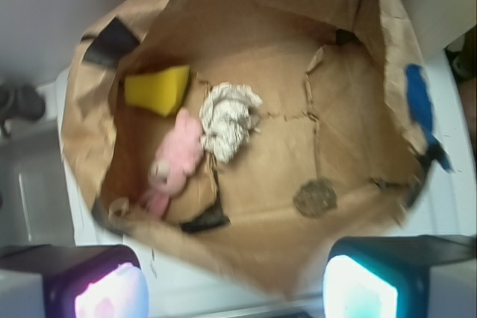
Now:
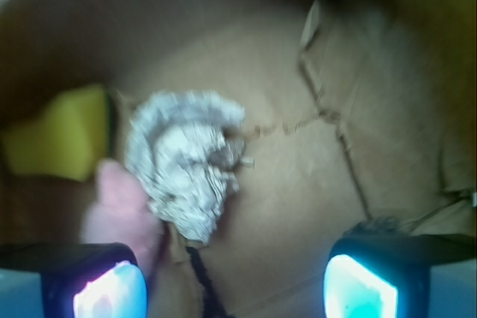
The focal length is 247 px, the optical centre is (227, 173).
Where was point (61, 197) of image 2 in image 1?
[144, 123]
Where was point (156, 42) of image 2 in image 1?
[223, 45]
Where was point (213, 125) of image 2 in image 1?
[244, 104]
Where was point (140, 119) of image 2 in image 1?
[212, 91]
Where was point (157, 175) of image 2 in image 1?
[212, 122]
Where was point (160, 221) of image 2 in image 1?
[203, 149]
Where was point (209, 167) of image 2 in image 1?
[237, 124]
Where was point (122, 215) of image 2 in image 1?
[185, 139]
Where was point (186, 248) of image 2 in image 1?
[212, 169]
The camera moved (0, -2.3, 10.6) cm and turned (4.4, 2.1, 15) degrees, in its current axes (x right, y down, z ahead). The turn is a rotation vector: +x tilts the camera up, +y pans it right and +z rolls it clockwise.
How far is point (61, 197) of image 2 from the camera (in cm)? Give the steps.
In image 1: (144, 123)
Lens distortion: too large to triangulate
Depth: about 15.2 cm
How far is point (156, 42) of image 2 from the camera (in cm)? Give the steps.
In image 1: (223, 45)
Lens distortion: small
Without the rotation = (223, 45) rotated by (-4.4, -2.1, -15) degrees = (185, 74)
Shift in y = 74 - 42 = 32 px
Pixels from centre = 74 - 173 = -99 px
Depth = (focal length * move down - pixels from centre * move ahead) / shift = (247 * (-2.3) - (-99) * 10.6) / 32 = (-568.1 - (-1049.4)) / 32 = 481.3 / 32 = 15.0 cm
